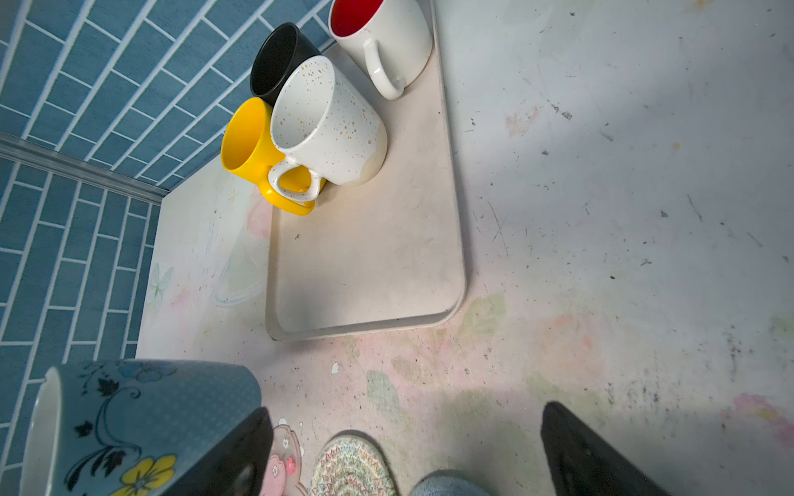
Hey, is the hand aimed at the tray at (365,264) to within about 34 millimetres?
No
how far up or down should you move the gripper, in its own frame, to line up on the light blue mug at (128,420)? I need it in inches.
2 inches down
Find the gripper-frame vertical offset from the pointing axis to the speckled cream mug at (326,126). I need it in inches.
3 inches up
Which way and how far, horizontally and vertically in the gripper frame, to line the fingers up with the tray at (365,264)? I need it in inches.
2 inches left; 2 inches down
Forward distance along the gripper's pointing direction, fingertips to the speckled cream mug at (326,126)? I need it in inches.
8 inches
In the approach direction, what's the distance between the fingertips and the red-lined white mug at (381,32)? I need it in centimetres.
26 centimetres
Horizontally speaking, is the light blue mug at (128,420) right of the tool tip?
No
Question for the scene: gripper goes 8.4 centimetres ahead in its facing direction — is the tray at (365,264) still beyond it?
Yes
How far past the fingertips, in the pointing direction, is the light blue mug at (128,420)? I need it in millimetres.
32 millimetres
